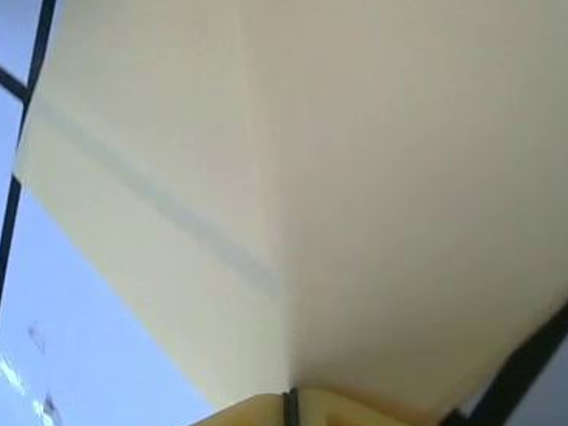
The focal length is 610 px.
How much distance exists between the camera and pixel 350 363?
8.9cm

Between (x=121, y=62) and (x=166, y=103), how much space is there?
12mm

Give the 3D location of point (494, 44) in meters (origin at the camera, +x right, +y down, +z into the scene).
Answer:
(0.024, -0.019, 0.069)

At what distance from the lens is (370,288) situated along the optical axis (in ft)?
0.278

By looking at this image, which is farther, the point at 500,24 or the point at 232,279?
the point at 232,279

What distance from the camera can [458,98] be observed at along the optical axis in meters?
0.073

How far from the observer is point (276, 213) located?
0.091 metres

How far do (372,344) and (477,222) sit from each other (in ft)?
0.078

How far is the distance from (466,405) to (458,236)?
2.2cm

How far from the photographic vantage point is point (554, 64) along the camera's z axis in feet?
0.216

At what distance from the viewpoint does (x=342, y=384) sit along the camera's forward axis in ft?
0.297

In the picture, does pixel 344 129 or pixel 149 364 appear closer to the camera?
pixel 344 129

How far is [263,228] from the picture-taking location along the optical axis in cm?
9.3

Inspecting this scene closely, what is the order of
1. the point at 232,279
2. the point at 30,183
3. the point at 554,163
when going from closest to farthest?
the point at 554,163 → the point at 232,279 → the point at 30,183

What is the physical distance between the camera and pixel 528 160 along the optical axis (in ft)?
0.228

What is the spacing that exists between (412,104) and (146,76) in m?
0.047

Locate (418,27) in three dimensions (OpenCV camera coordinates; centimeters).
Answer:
(1.6, -2.3, 7.4)

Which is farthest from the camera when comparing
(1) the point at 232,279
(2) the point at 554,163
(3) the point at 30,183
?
(3) the point at 30,183

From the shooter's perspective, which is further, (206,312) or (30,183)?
(30,183)

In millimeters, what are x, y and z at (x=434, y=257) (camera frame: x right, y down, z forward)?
(19, 6, 78)

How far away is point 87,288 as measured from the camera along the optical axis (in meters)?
0.121

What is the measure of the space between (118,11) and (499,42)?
0.064 meters

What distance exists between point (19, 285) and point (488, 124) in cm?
10.9
